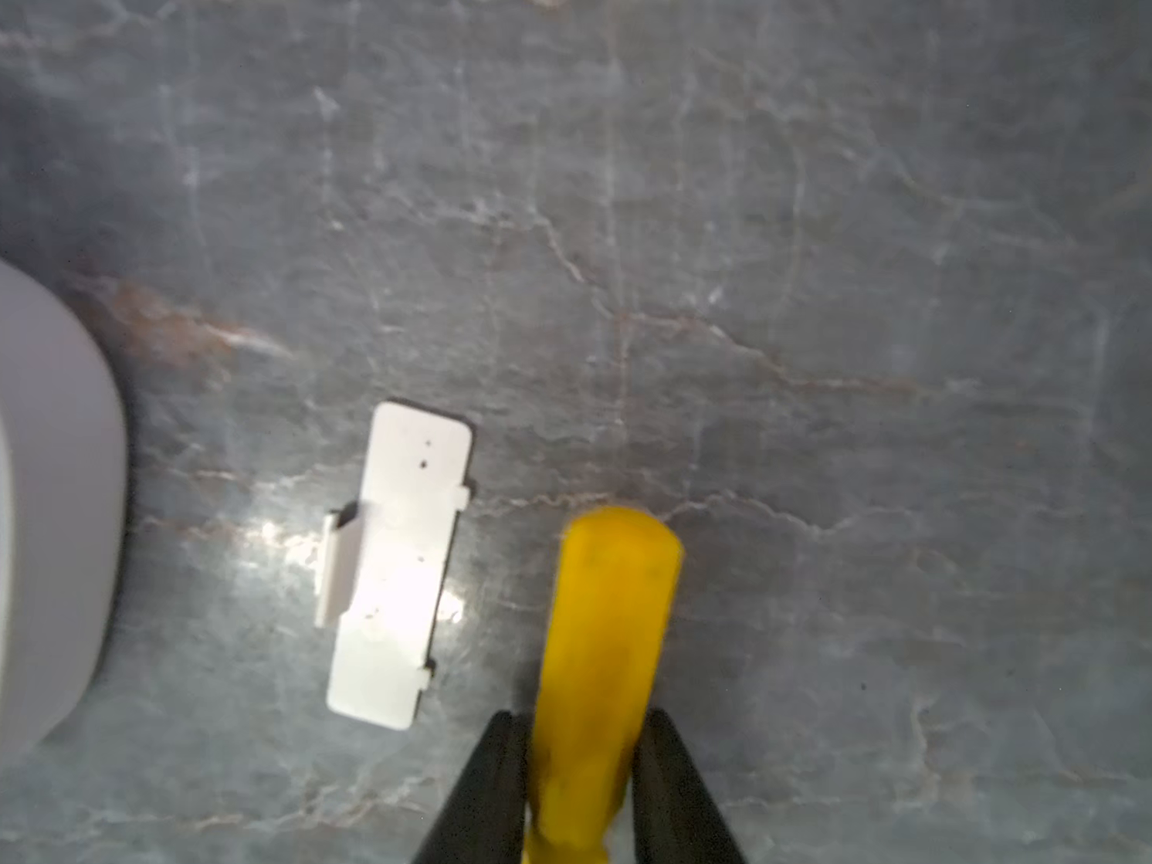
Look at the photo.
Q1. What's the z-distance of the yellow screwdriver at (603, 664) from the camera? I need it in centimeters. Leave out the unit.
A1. 8

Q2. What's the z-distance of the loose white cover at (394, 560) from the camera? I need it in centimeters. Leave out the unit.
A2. 9

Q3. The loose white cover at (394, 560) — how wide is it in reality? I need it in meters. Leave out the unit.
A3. 0.02

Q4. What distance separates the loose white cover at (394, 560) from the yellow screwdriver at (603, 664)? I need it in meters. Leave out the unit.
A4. 0.04

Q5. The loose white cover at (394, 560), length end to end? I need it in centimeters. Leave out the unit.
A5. 6

